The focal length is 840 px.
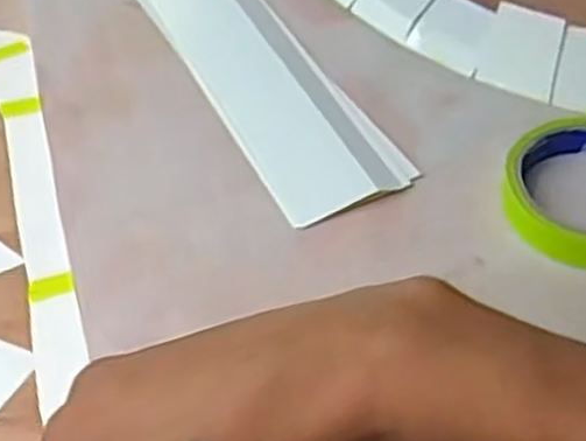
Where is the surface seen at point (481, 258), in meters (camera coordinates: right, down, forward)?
(0.088, 0.018, 0.383)

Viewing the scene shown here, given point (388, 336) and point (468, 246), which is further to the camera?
point (468, 246)

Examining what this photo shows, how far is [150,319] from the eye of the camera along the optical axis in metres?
0.370

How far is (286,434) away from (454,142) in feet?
0.784

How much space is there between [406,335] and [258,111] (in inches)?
9.72

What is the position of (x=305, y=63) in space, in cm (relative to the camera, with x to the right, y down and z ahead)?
(0.9, -8.8, 48.3)

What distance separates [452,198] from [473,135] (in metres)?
0.046

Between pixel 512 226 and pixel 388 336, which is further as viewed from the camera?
pixel 512 226

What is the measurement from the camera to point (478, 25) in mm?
478

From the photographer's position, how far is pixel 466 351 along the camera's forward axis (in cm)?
23.1

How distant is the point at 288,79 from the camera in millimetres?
472

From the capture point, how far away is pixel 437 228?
0.397m

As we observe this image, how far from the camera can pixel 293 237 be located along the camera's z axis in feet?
1.319

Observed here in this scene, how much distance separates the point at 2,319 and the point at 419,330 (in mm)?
381

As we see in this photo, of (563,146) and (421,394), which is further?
(563,146)

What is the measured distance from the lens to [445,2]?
0.494 metres

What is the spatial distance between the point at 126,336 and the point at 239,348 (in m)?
0.141

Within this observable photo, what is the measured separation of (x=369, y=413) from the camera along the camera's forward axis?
0.227 m

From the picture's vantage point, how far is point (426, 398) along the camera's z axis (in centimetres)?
22.5

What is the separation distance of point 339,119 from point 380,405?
24.3cm

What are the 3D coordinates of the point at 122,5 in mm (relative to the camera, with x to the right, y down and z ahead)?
(-100, -131, 545)
